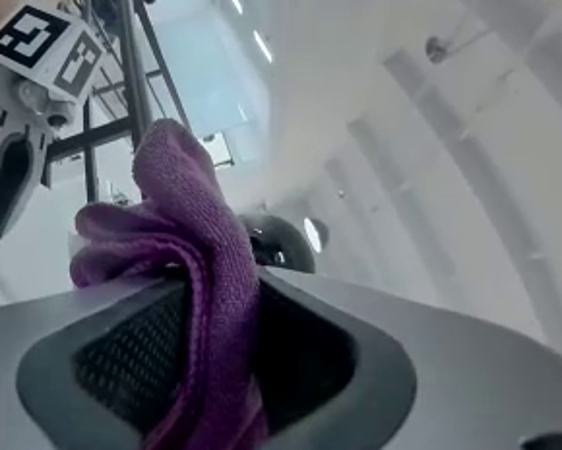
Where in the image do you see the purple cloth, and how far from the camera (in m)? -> (x=206, y=317), 0.10 m
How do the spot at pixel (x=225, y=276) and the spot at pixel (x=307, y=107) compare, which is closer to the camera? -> The spot at pixel (x=225, y=276)
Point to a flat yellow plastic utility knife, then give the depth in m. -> The camera can't see the flat yellow plastic utility knife from here.
